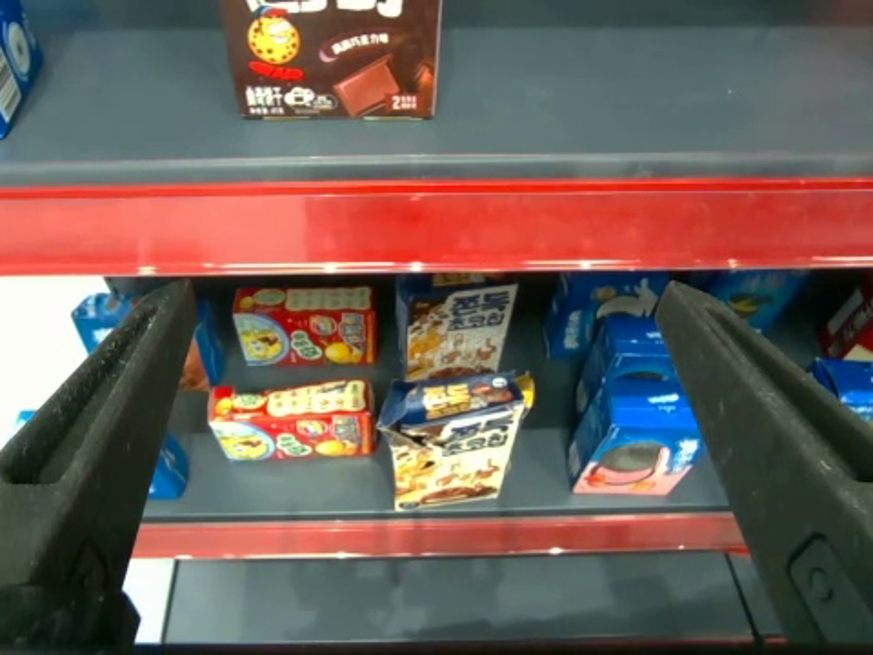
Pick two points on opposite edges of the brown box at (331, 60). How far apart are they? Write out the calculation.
True span ≈ 8.8 cm
Opposite edges: (230, 60), (437, 60)
Apparent span = 437 − 230 = 207 px
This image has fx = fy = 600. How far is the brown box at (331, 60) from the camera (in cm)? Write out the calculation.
Depth = focal length × true span / apparent span = 600 × 8.8 / 207 = 25.5 cm
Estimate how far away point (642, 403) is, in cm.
49.3
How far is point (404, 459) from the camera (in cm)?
49.4
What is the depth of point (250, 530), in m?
0.573
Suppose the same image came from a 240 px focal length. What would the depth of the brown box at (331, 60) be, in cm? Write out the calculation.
Depth = focal length × true span / apparent span = 240 × 8.8 / 207 = 10.2 cm
